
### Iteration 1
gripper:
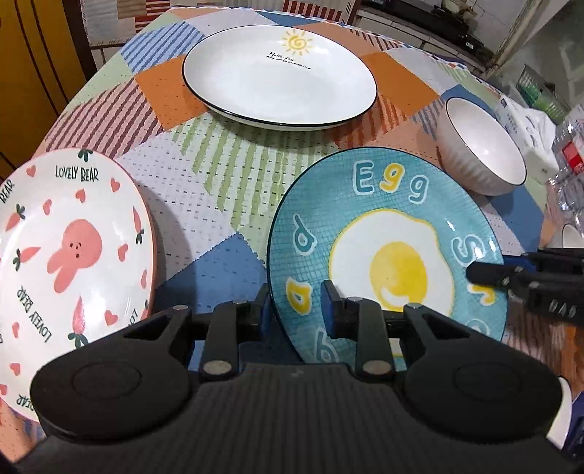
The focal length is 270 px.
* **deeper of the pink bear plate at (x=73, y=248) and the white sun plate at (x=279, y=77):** white sun plate
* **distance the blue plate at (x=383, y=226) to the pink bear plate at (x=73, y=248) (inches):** 9.3
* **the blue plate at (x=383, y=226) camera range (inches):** 8.1

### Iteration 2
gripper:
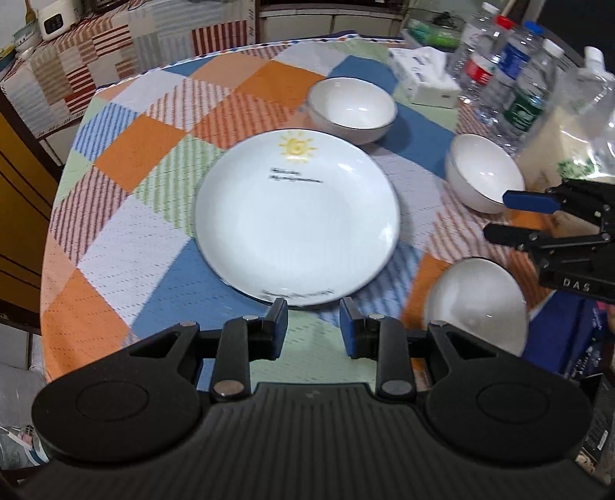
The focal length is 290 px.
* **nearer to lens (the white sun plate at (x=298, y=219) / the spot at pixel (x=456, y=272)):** spot at pixel (x=456, y=272)
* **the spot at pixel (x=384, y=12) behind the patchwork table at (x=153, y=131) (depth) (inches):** 27.6
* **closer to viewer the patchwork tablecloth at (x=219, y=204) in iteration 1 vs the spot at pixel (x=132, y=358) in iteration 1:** spot at pixel (x=132, y=358) in iteration 1
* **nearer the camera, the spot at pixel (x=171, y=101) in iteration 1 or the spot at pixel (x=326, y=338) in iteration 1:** spot at pixel (x=326, y=338) in iteration 1
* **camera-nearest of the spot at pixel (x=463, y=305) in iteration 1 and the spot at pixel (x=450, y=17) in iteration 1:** spot at pixel (x=463, y=305) in iteration 1
